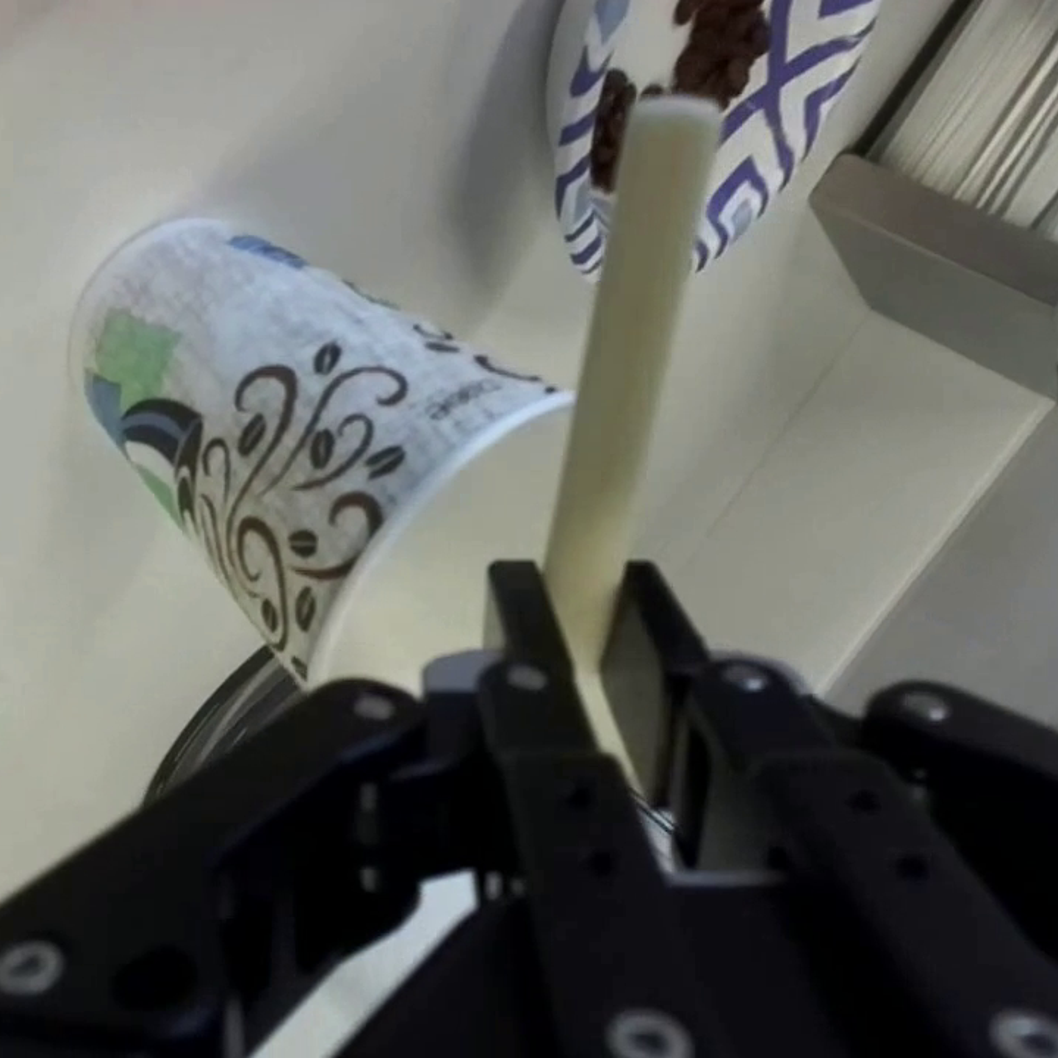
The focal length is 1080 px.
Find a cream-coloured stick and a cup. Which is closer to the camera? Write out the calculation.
Cream-coloured stick: at (669, 149), depth ≈ 12.7 cm
Cup: at (337, 443), depth ≈ 19.4 cm
Depths: 12.7 < 19.4
Answer: cream-coloured stick
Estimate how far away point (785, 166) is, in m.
0.368
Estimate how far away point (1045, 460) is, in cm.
56.3
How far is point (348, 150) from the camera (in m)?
0.279
